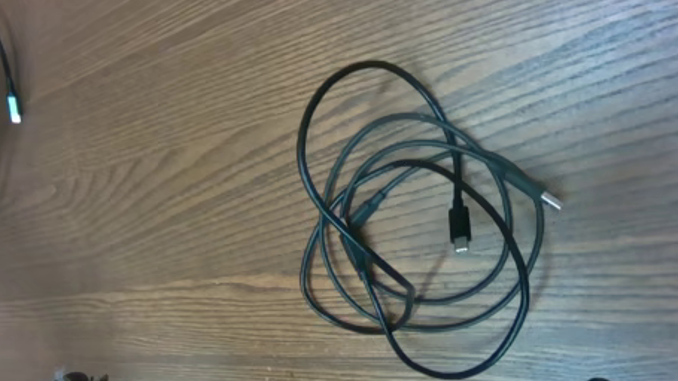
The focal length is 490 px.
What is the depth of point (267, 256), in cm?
39.9
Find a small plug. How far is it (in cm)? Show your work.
Location: (459, 219)
Edges: (459, 204), (459, 252)
Apparent size = 252 - 204 = 48 px
Real size ≈ 3.0 cm
Depth = focal length × real size / apparent size = 490 × 3.0 / 48 = 30.6 cm
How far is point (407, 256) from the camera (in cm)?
34.2
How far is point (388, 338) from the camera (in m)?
0.350
